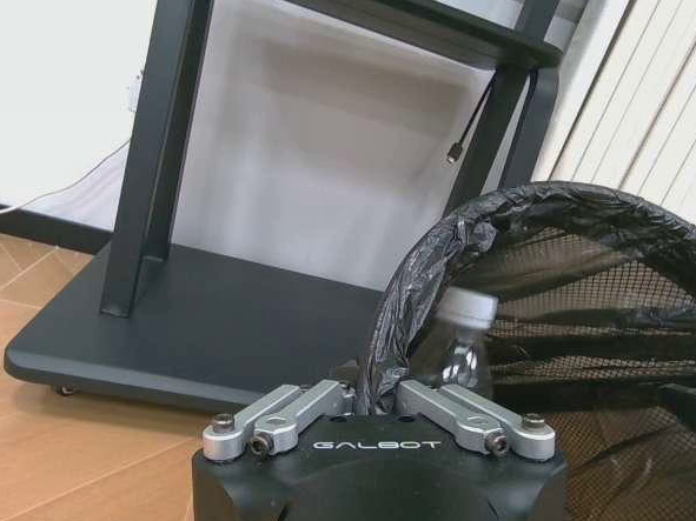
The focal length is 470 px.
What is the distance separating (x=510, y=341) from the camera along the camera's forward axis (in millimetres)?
258

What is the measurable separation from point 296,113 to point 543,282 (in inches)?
28.84

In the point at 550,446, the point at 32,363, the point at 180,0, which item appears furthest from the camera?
the point at 180,0

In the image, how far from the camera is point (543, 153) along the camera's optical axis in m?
0.819

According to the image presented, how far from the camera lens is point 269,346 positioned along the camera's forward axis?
68.5 centimetres

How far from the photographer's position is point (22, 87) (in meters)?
0.830

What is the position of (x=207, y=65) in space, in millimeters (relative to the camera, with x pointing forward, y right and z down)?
(841, -255, -355)

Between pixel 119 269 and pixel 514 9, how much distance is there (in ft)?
2.642

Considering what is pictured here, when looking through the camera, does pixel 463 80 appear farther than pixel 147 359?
Yes

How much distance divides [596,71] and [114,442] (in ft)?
2.963

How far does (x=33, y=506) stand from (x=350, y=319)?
52.5 cm

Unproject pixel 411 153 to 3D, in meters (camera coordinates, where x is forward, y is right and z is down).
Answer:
(0.929, 0.127, -0.213)

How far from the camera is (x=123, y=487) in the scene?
0.499 meters

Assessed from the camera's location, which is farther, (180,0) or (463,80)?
(463,80)

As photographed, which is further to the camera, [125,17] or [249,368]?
[125,17]

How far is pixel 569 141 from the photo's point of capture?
0.807 m

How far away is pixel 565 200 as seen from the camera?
213mm

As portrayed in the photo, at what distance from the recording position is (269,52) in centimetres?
84.2

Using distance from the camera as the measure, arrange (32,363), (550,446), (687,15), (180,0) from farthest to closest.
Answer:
(687,15)
(180,0)
(32,363)
(550,446)

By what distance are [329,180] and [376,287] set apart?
0.851 feet

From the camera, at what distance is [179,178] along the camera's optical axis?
0.792 meters

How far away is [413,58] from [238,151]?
0.374m

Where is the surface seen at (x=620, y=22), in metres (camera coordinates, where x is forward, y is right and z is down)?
(0.756, 0.438, -0.383)
